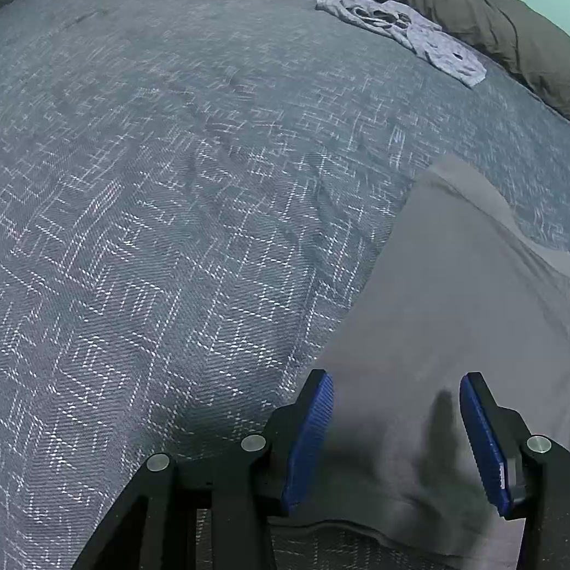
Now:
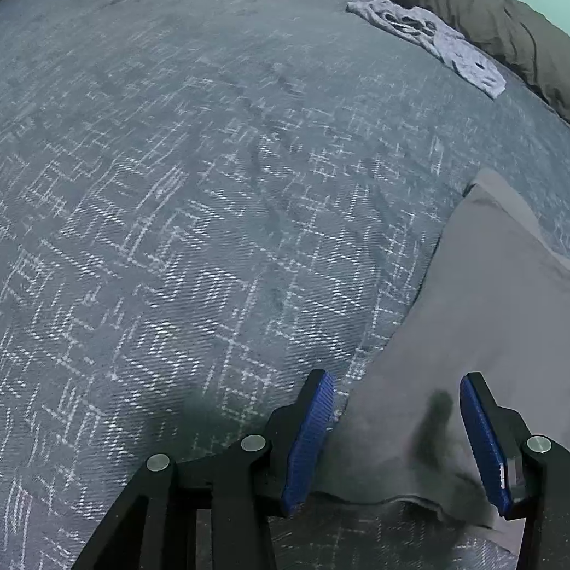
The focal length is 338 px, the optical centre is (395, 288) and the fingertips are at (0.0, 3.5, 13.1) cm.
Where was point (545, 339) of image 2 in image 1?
[517, 338]
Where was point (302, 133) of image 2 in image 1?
[243, 134]
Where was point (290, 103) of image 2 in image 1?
[238, 104]
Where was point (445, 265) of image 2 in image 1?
[395, 263]
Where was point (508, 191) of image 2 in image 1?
[474, 177]
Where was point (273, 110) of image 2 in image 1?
[217, 113]
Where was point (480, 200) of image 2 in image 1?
[433, 187]
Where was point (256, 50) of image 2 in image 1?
[211, 55]
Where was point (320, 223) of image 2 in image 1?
[251, 226]
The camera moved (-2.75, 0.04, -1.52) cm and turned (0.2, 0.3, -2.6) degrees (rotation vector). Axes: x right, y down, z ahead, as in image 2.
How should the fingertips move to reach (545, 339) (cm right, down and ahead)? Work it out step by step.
In image 1: (517, 338)
Lens distortion: too large to triangulate
Estimated depth: about 19.6 cm
Right of the camera: about 9.5 cm
Down from the camera: about 3.2 cm
Offset = (right, down, depth) - fingertips = (9.5, 3.2, 19.6) - (0.0, 3.5, 13.1) = (9.5, -0.3, 6.5) cm
Between the fingers? no
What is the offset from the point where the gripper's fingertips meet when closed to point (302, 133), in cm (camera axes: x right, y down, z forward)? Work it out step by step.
In image 1: (243, 134)
Lens distortion: too large to triangulate
Estimated depth: about 17.7 cm
Right of the camera: about -5.4 cm
Down from the camera: about -9.1 cm
Offset = (right, down, depth) - fingertips = (-5.4, -9.1, 17.7) - (0.0, 3.5, 13.1) = (-5.4, -12.6, 4.6) cm
Between the fingers? no
